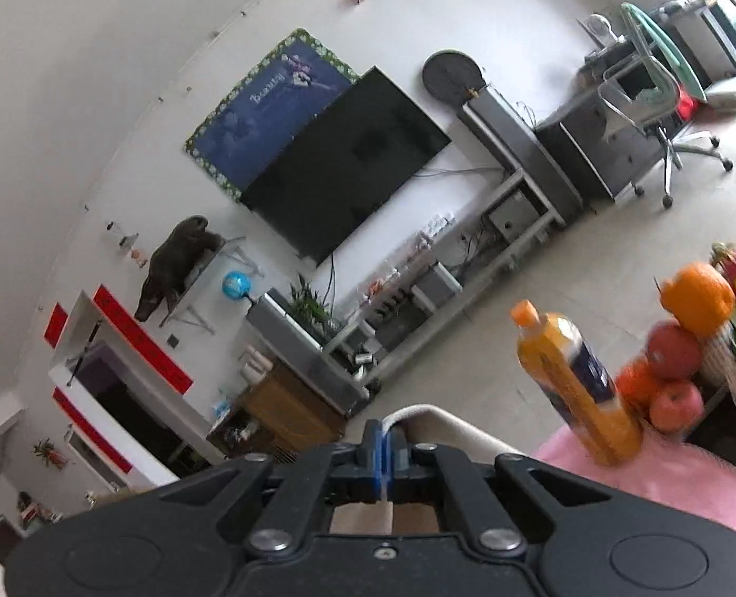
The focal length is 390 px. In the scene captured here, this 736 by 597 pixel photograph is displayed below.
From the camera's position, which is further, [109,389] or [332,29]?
[109,389]

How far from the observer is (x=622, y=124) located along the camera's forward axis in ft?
5.437

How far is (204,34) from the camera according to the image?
2204 millimetres

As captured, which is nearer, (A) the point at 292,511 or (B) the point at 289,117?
(A) the point at 292,511

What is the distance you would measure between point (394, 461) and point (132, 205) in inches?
122.46

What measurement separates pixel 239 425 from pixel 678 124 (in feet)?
11.461

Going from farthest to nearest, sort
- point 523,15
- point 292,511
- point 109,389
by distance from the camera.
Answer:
point 109,389 → point 523,15 → point 292,511

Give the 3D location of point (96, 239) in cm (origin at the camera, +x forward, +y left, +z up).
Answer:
(259.6, 220.5, 52.6)

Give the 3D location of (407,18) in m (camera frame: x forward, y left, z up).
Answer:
(2.129, -0.236, 1.901)

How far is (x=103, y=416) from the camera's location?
3.166 m

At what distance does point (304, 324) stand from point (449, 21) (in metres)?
2.269

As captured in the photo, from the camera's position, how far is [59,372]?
10.029ft

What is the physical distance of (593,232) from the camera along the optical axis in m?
1.944

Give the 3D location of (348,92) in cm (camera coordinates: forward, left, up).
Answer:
(224.0, 13.5, 131.5)

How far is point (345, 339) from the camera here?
97.59 inches

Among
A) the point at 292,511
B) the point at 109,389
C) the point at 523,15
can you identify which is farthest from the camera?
the point at 109,389

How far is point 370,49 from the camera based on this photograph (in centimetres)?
219.5

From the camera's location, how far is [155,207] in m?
2.517

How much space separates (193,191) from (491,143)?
77.79 inches

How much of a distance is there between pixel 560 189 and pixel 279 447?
7.975 feet

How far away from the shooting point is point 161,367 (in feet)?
8.993

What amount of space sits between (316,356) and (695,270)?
218.8cm

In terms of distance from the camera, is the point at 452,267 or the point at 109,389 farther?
the point at 109,389
